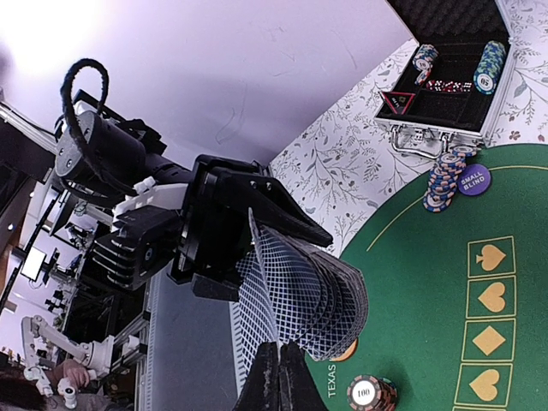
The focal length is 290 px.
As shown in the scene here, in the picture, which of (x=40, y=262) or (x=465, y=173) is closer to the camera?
(x=465, y=173)

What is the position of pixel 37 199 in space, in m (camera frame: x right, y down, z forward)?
(-3.579, -0.073, 3.369)

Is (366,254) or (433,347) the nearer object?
(433,347)

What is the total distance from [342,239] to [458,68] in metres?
0.36

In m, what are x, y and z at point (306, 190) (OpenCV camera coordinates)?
(0.059, -0.026, 0.558)

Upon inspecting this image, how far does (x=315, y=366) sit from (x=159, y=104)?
646mm

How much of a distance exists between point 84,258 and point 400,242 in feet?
13.13

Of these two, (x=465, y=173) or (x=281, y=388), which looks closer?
(x=281, y=388)

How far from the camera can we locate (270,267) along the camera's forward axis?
0.17m

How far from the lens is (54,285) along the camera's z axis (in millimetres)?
2771

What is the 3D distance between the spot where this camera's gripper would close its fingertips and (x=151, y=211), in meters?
0.10

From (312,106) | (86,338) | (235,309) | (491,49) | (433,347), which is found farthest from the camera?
(86,338)

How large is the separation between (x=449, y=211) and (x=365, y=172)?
17.3 cm

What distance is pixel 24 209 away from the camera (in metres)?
3.13

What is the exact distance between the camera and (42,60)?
49.4 centimetres

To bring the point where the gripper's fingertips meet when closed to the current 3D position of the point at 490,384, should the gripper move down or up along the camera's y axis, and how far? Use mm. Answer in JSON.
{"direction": "down", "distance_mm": 120}

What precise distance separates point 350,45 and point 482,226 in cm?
53.9

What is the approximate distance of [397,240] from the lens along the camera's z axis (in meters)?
0.36

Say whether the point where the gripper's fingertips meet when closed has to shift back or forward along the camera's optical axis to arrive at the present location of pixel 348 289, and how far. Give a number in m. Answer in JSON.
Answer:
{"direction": "forward", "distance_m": 0.039}

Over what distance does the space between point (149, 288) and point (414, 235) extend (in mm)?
859

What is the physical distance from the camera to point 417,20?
42.1 cm

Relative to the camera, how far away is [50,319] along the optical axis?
8.822 ft

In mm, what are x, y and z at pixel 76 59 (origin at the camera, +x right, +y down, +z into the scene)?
(-474, -344, 524)

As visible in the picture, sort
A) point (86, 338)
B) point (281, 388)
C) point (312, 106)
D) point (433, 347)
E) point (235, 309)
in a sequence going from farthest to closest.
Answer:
1. point (86, 338)
2. point (312, 106)
3. point (235, 309)
4. point (433, 347)
5. point (281, 388)

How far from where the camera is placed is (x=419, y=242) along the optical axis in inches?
13.05

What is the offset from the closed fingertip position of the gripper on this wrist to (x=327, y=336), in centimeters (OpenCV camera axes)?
(2.6, 1.6, 4.6)

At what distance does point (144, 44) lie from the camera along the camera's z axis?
548 mm
